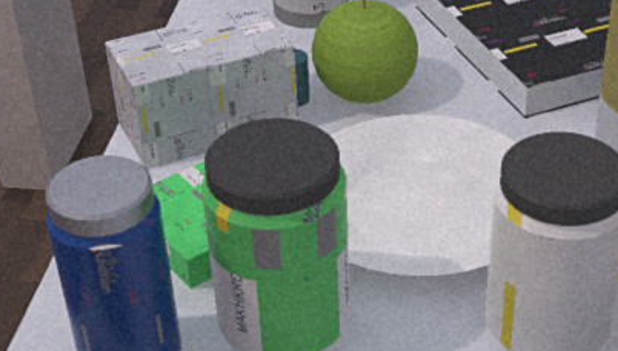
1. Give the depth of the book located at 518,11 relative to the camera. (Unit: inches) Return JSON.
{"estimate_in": 38.6}
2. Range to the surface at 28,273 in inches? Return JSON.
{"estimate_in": 84.4}
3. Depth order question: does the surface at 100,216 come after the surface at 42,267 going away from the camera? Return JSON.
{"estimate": false}
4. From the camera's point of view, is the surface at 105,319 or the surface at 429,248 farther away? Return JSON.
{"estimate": "surface at 429,248"}
